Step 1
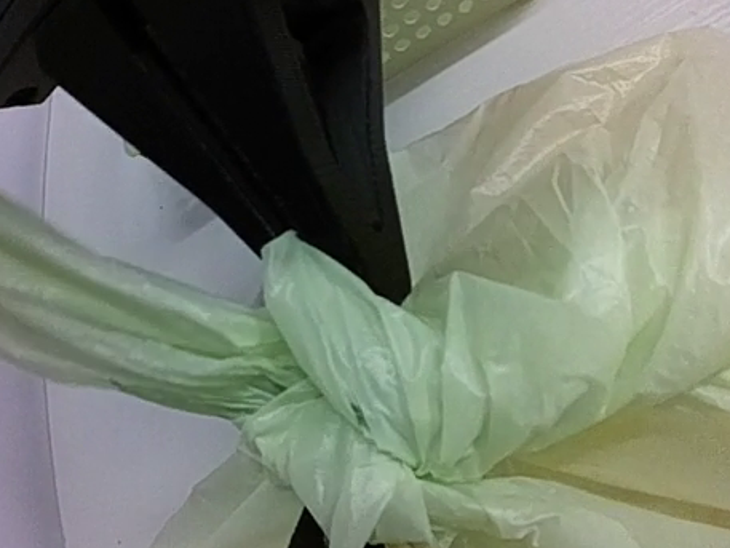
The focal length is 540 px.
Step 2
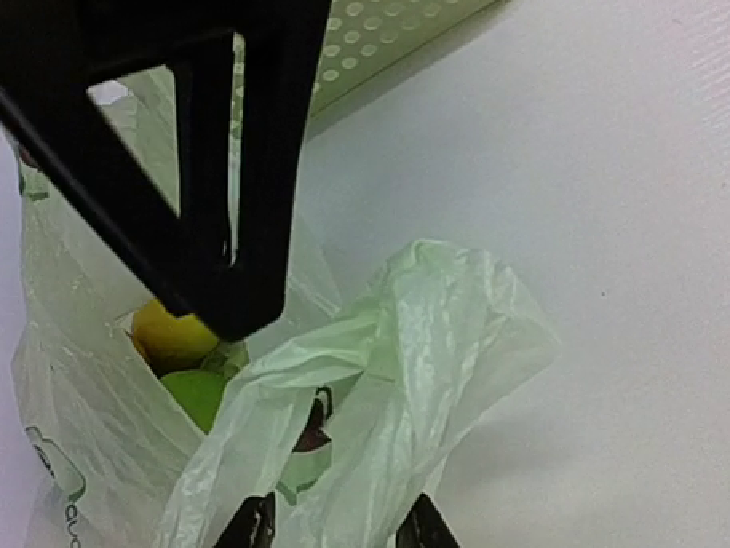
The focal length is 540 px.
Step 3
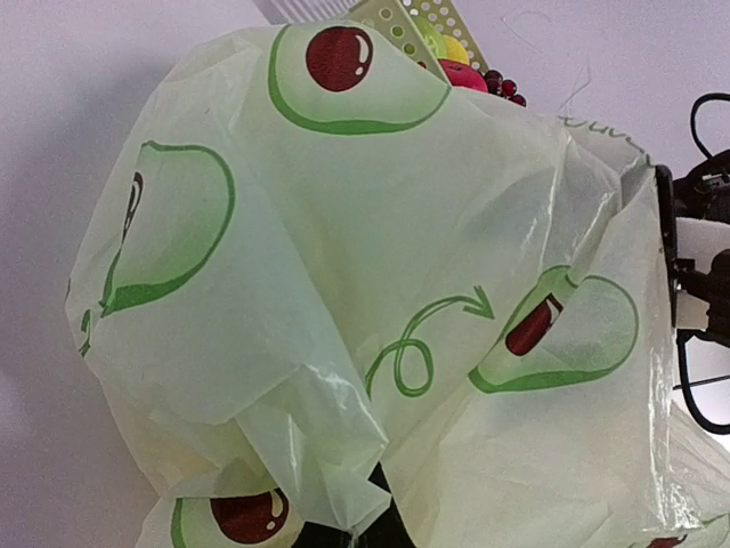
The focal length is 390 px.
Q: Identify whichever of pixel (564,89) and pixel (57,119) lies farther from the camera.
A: pixel (564,89)
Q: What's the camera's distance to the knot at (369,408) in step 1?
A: approx. 3.3 inches
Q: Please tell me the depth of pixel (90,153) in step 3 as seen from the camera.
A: approx. 5.2 inches
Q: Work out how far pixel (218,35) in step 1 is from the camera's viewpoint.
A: approx. 2.9 inches
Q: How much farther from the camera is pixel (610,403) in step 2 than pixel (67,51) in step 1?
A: 4.7 inches
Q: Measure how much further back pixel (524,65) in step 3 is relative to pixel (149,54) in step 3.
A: approx. 17.3 inches
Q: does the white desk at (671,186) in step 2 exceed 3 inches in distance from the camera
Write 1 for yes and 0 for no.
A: 1
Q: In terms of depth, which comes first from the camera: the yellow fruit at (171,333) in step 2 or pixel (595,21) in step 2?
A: pixel (595,21) in step 2
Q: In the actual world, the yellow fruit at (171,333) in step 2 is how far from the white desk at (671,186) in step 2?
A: approx. 10.6 inches
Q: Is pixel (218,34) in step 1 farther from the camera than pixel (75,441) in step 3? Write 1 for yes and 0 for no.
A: 0
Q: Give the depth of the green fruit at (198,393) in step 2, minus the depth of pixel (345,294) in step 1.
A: 7.5 inches
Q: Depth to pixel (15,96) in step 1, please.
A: approx. 3.7 inches
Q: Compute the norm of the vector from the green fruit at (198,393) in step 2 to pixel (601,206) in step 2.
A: approx. 8.7 inches
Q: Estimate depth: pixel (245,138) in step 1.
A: approx. 3.2 inches
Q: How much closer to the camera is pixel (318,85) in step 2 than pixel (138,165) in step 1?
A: 5.6 inches
